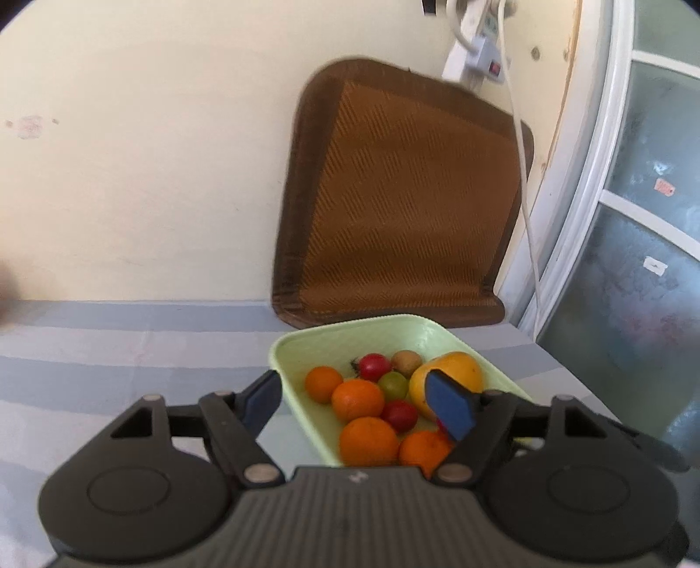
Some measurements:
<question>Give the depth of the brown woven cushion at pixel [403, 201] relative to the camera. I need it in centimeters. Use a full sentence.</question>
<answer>The z-distance from the camera to the brown woven cushion at pixel [403, 201] is 39.2 cm.</answer>
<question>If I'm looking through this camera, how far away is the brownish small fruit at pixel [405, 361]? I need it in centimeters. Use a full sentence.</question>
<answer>Looking through the camera, the brownish small fruit at pixel [405, 361] is about 29.9 cm away.</answer>
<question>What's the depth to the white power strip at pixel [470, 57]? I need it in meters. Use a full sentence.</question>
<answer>From the viewpoint of this photo, the white power strip at pixel [470, 57] is 0.272 m away.</answer>
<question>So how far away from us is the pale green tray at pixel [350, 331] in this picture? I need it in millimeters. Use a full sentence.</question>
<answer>In this image, the depth of the pale green tray at pixel [350, 331] is roughly 288 mm.</answer>
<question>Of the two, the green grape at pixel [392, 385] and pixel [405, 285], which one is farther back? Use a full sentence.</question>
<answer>Out of the green grape at pixel [392, 385] and pixel [405, 285], the one further from the camera is pixel [405, 285].</answer>
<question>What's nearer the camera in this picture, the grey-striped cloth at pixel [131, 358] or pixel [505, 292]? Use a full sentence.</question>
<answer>Between pixel [505, 292] and the grey-striped cloth at pixel [131, 358], the nearer to the camera turns out to be the grey-striped cloth at pixel [131, 358].</answer>
